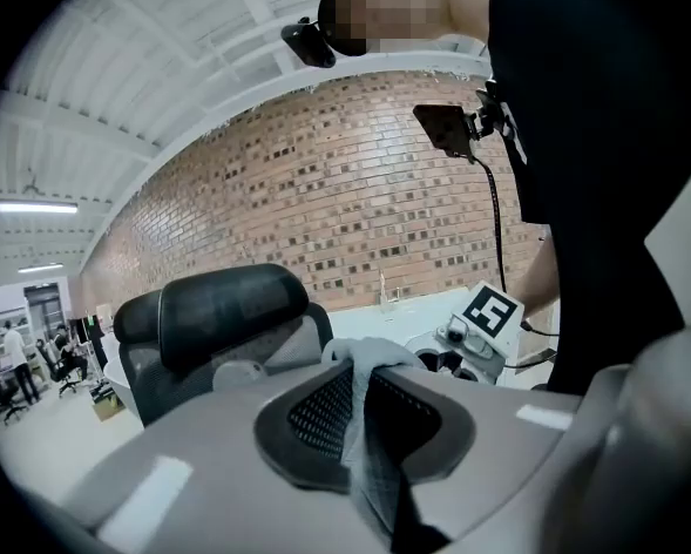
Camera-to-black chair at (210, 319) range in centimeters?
31.7 cm
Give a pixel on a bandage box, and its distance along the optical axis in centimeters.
The camera can't see the bandage box from here.
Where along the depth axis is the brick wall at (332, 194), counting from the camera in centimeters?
100.4 cm
